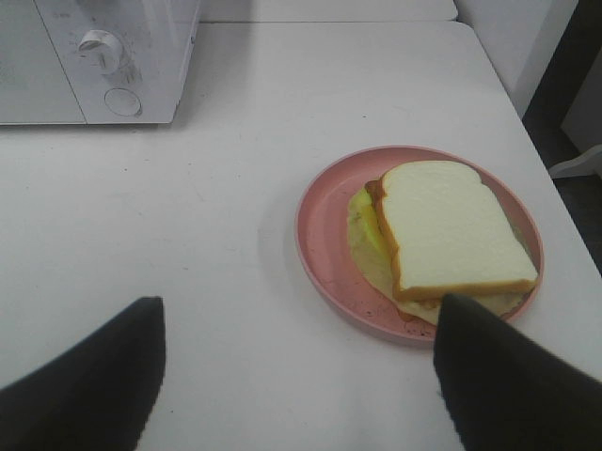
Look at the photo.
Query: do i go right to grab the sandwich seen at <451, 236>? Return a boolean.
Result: True
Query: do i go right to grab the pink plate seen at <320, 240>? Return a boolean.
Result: True
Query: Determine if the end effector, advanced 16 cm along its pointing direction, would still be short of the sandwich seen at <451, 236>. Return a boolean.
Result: True
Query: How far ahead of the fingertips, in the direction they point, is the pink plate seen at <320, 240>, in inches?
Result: Close to 11.3 in.
